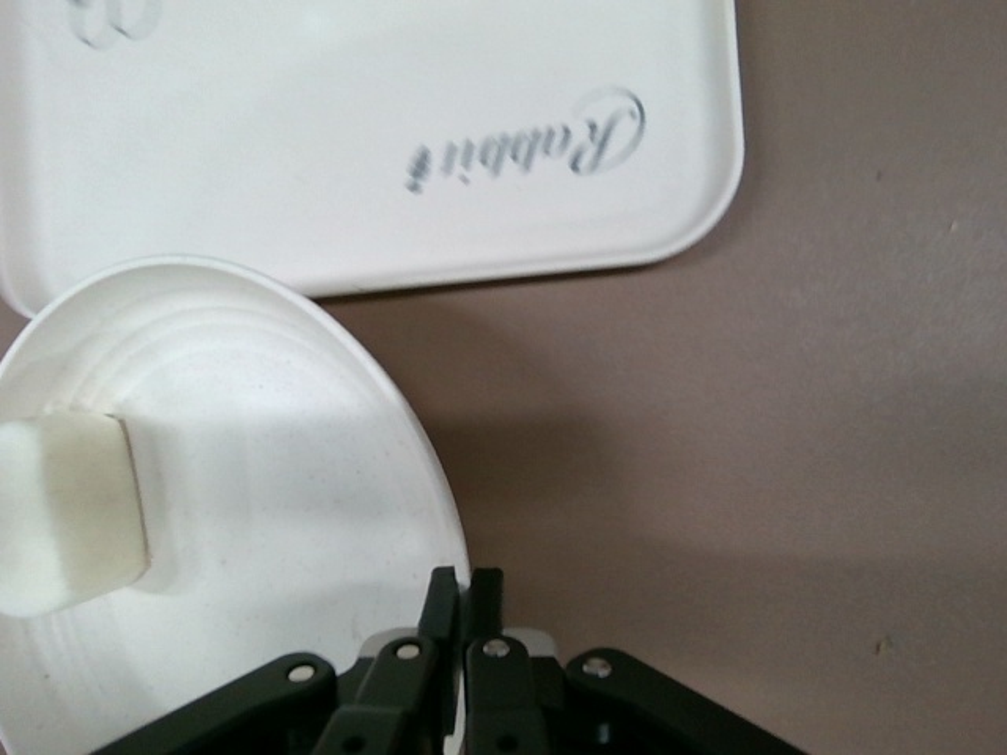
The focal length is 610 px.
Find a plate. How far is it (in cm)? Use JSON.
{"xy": [284, 472], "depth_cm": 19.3}
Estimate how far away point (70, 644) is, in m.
0.209
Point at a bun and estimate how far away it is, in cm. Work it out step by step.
Position in the image: (65, 513)
Endpoints: (74, 412), (74, 604)
Apparent size = 604 - 412 = 192 px
True size ≈ 6.0 cm
Depth = focal length × true size / apparent size = 610 × 6.0 / 192 = 19.1 cm
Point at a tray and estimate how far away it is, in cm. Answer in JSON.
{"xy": [315, 142], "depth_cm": 23.4}
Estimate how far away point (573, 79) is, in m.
0.210
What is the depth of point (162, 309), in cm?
18.9
